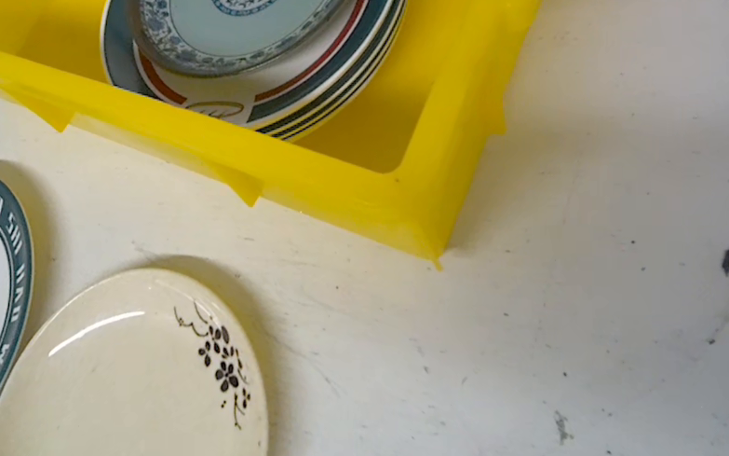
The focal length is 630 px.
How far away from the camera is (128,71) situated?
1.105 ft

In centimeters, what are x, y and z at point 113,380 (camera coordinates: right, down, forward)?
(-13.0, 7.2, 31.5)

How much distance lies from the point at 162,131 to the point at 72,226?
0.156 metres

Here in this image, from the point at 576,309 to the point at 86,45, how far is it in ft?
1.102

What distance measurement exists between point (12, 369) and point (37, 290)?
4.7cm

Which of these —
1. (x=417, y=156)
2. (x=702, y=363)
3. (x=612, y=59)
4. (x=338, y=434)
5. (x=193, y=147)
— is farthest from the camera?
(x=612, y=59)

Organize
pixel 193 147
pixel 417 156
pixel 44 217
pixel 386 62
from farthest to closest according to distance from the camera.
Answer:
pixel 44 217, pixel 386 62, pixel 193 147, pixel 417 156

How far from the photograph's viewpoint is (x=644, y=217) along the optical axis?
27.9 centimetres

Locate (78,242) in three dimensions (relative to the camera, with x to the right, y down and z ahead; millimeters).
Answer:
(-169, 8, 352)

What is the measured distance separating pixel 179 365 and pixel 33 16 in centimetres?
27.6

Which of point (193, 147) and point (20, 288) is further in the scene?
point (20, 288)

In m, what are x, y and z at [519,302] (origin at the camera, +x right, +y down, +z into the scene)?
(0.062, 0.027, 0.280)

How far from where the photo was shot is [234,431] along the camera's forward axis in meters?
0.288

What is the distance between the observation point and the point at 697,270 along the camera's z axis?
0.878 feet

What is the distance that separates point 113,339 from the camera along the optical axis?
1.059 ft

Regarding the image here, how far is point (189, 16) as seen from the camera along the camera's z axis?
1.115ft

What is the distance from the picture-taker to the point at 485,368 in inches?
10.81

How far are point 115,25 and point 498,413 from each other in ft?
0.920

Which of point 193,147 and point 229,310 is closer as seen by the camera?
point 193,147

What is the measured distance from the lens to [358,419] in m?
0.281

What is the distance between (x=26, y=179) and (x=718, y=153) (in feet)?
1.230

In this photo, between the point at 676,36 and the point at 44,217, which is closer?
the point at 676,36

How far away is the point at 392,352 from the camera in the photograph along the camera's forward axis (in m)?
0.286
